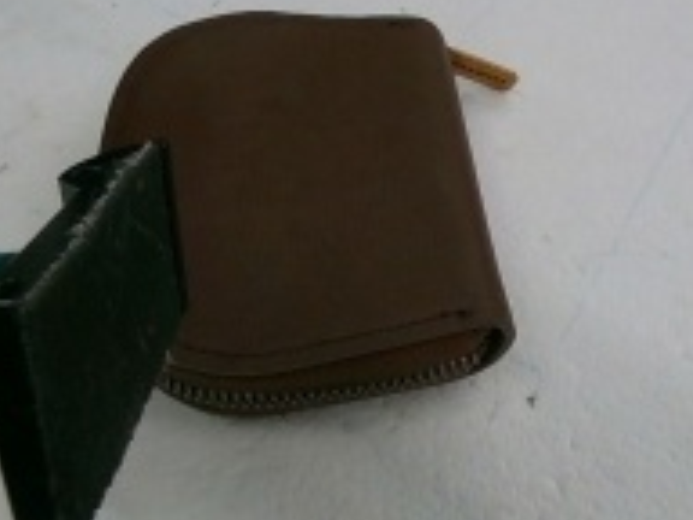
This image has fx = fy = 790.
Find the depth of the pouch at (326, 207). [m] 0.171
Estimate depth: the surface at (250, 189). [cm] 17.4
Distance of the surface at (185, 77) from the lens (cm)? 19.5
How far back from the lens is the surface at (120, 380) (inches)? 3.6
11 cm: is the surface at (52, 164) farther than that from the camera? Yes.
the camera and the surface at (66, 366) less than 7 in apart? Yes.
